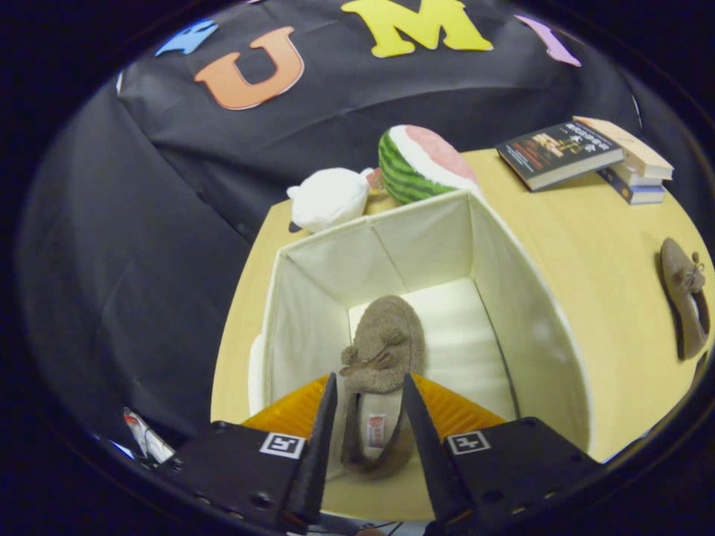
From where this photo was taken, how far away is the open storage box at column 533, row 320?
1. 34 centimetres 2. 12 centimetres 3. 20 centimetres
2
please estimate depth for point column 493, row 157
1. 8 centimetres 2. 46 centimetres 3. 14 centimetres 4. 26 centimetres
2
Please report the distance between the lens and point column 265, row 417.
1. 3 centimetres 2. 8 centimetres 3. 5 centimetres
2
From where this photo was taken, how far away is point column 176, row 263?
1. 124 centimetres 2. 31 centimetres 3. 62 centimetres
3
